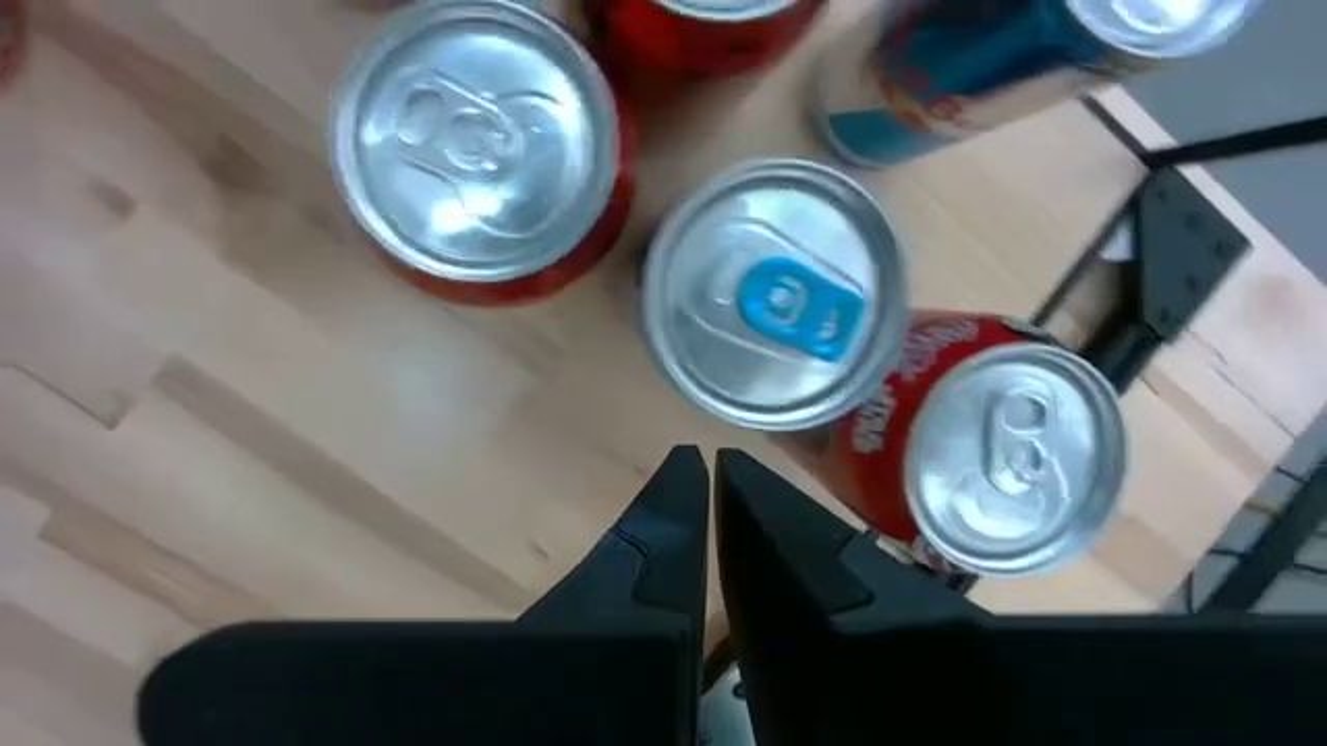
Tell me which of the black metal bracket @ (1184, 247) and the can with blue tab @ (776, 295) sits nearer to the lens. can with blue tab
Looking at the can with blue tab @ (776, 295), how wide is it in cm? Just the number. 5.3
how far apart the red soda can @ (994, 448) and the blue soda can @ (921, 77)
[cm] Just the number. 9.9
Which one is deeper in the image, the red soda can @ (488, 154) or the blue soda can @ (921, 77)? blue soda can
